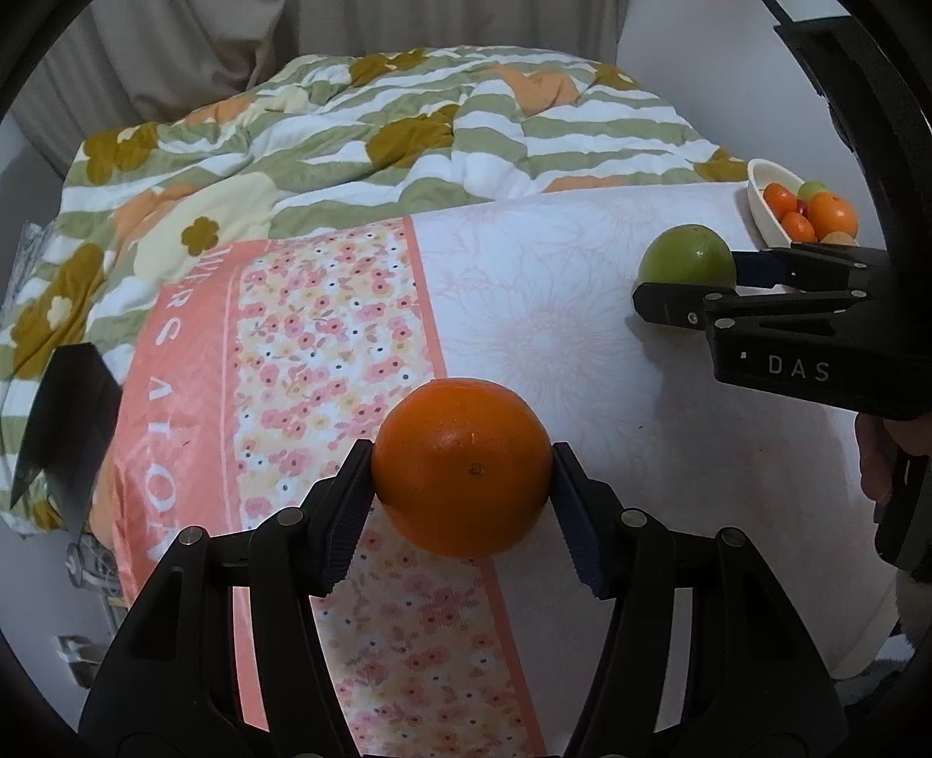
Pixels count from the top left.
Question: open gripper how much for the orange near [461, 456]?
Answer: About 5.2cm.

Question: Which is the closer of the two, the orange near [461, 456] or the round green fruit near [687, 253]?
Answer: The orange.

